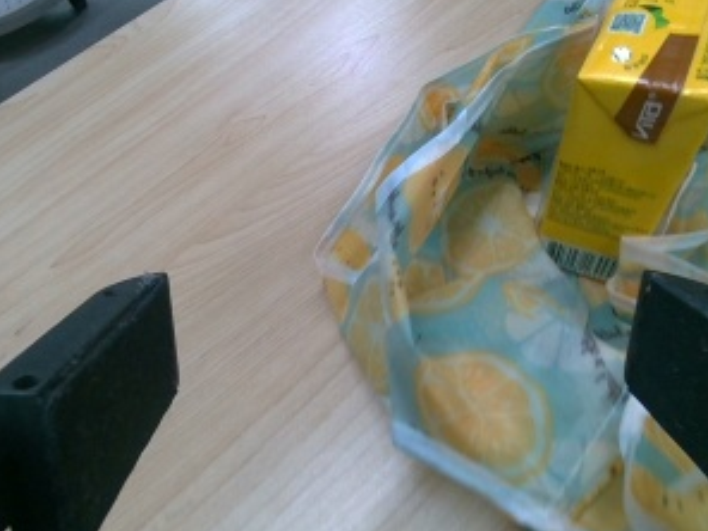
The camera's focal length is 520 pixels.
depth of the carton at pixel column 642, row 111 ... 0.16m
depth of pixel column 481, row 338 ... 0.21m
depth of pixel column 209, row 32 ... 0.39m
depth of pixel column 204, row 455 ... 0.22m
depth of pixel column 556, row 123 ... 0.24m
